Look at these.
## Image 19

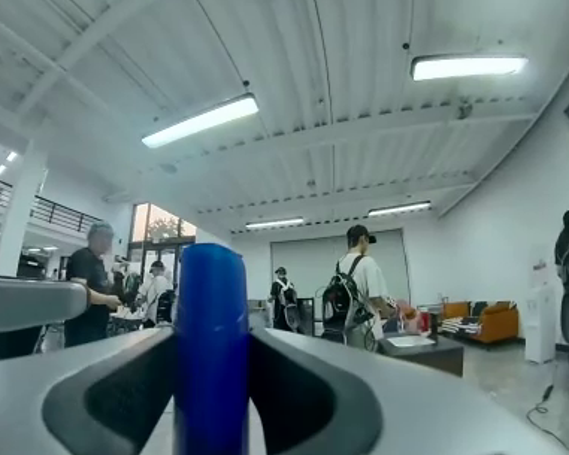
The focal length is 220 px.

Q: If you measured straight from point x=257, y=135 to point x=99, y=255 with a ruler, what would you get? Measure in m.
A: Around 2.15 meters
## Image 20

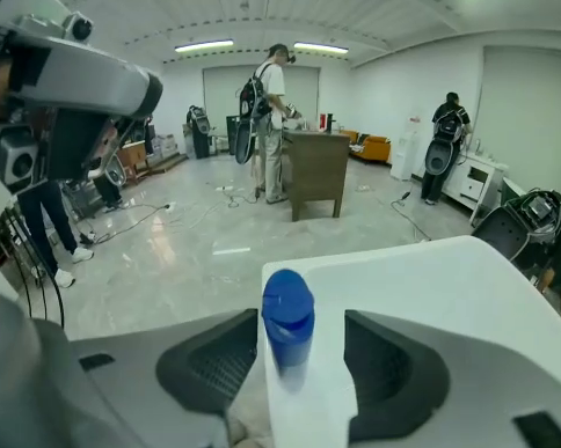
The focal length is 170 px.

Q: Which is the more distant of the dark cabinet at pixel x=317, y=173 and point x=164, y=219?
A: Point x=164, y=219
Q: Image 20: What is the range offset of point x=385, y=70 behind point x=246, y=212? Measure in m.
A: Around 1.08 meters
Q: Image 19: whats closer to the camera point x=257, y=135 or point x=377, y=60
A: Point x=377, y=60
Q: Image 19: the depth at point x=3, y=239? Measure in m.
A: Around 1.01 meters
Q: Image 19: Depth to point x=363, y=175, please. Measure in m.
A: Around 3.87 meters
